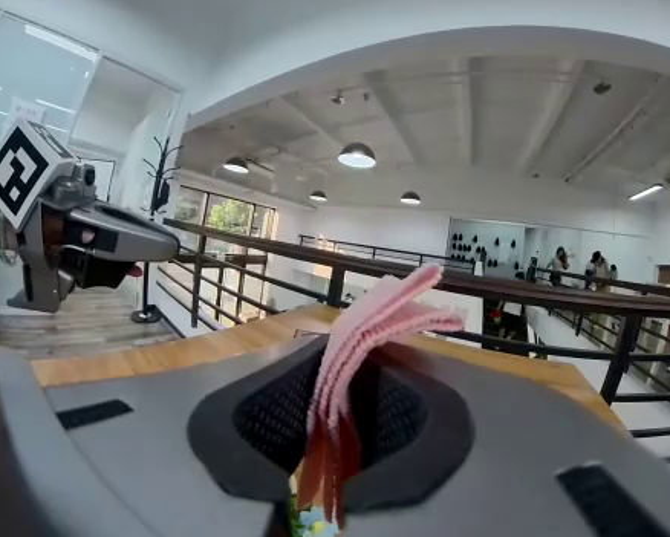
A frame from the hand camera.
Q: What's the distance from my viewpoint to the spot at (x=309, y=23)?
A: Maybe 105.3 centimeters.
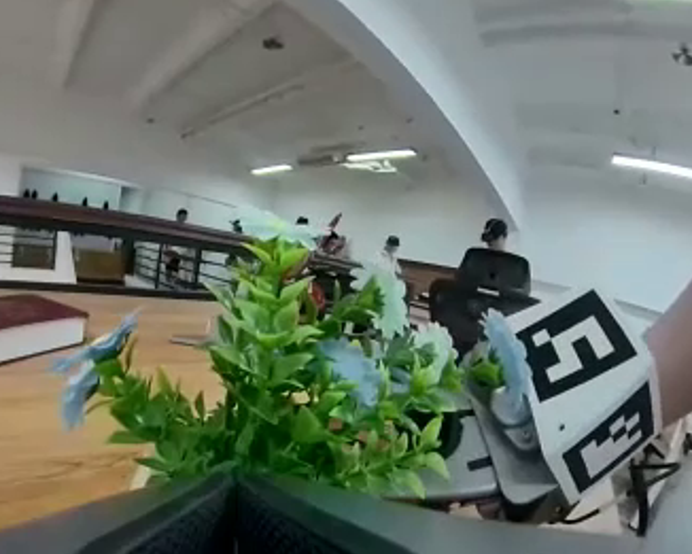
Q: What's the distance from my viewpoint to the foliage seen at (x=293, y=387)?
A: Maybe 11.7 centimeters.
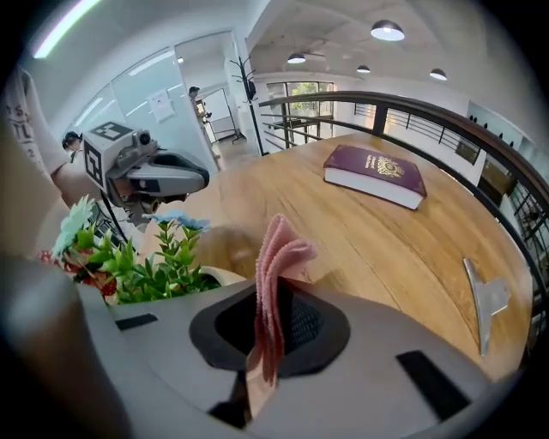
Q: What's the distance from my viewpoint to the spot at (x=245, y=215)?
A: Maybe 25.8 centimeters.
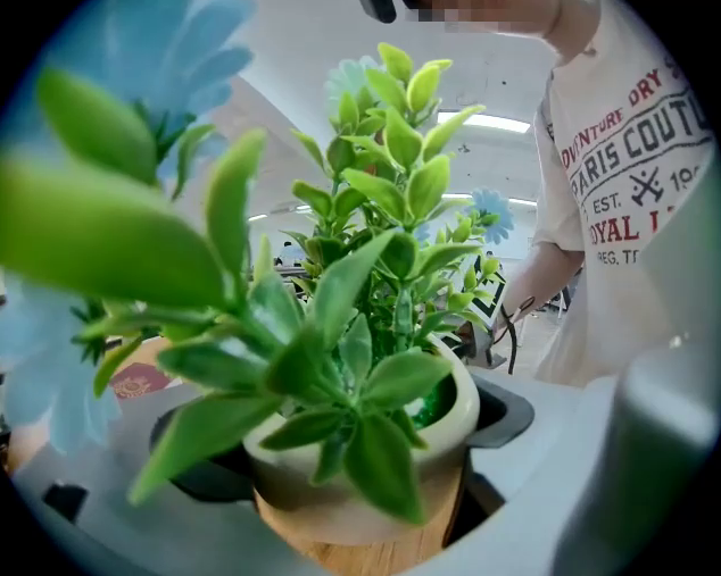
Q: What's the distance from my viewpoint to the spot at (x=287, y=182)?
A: Maybe 379.2 centimeters.
